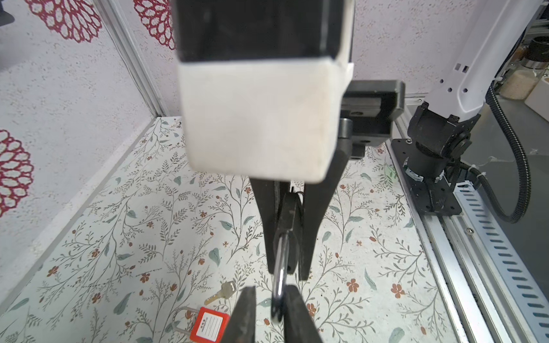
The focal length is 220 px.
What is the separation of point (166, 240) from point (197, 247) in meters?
0.07

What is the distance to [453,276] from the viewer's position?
1.094 ft

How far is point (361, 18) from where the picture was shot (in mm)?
565

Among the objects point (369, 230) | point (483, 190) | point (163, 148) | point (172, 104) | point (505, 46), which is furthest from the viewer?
point (172, 104)

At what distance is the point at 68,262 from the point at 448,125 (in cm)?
71.3

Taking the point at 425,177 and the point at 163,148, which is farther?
the point at 163,148

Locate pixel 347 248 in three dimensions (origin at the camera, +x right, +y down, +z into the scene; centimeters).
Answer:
(12.5, 12.5, 37.7)

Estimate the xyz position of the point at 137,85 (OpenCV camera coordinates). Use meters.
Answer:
(-0.457, -0.269, 0.713)

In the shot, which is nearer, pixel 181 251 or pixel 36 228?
pixel 181 251

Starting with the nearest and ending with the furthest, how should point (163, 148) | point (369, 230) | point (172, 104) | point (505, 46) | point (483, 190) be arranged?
point (505, 46) < point (369, 230) < point (483, 190) < point (163, 148) < point (172, 104)

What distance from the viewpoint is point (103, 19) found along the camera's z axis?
0.59 meters

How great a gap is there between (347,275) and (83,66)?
2.477 feet

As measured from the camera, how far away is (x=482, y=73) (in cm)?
30.2

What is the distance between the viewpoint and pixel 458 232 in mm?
377

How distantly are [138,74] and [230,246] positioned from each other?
62.9cm

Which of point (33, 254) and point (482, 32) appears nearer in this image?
point (482, 32)

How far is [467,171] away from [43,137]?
905 mm

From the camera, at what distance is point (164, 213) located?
468 mm

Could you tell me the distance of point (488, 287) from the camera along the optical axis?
1.045ft

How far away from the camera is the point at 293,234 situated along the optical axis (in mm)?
109

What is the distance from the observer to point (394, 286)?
332 mm

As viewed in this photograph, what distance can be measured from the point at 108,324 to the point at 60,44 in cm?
57.7

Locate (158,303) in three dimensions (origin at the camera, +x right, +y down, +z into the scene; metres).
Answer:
(-0.188, 0.200, 0.347)
